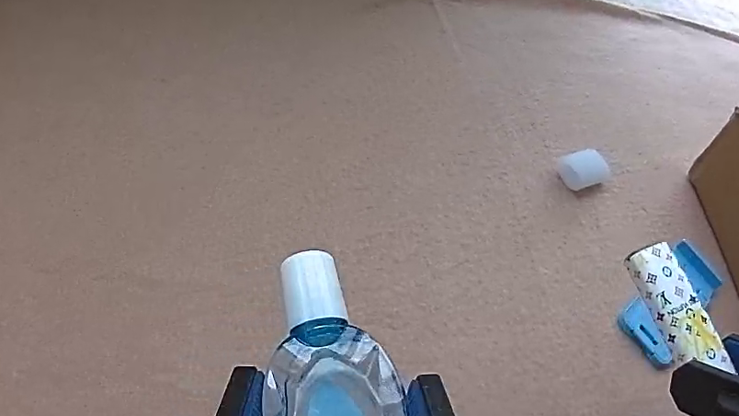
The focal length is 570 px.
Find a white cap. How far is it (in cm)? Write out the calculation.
Pixel: (311, 279)
Edge pixels: (283, 294), (339, 282)
Size in pixels = sqrt((339 - 283)^2 + (294 - 282)^2) = 57 px
True size: about 1.2 cm
Distance = focal length * true size / size in pixels = 570 * 1.2 / 57 = 12.0 cm
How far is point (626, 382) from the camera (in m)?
0.237
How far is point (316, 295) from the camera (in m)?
0.120
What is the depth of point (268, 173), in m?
0.270
